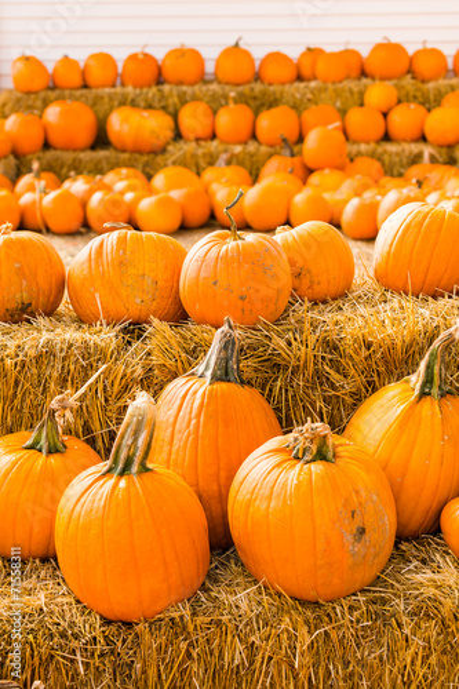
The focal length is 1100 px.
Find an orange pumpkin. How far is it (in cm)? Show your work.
Location: (212, 437)
Edges: (212, 547), (226, 319)
Apparent size = √((226 − 212)² + (547 − 319)²) = 228 px
True size ≈ 41.3 cm
Depth = focal length × true size / apparent size = 1100 × 41.3 / 228 = 199.3 cm
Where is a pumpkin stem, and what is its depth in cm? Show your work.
Location: (134, 438)
Edges: (121, 474), (148, 394)
Apparent size = √((148 − 121)² + (474 − 394)²) = 84 px
True size ≈ 13.7 cm
Depth = focal length × true size / apparent size = 1100 × 13.7 / 84 = 179.4 cm
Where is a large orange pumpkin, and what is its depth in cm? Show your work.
Location: (133, 528)
Edges: (133, 619), (138, 396)
Apparent size = √((138 − 133)² + (619 − 396)²) = 223 px
True size ≈ 36.3 cm
Depth = focal length × true size / apparent size = 1100 × 36.3 / 223 = 179.1 cm
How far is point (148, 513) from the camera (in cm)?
178.0
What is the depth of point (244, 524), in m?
1.837
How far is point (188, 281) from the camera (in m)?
2.139
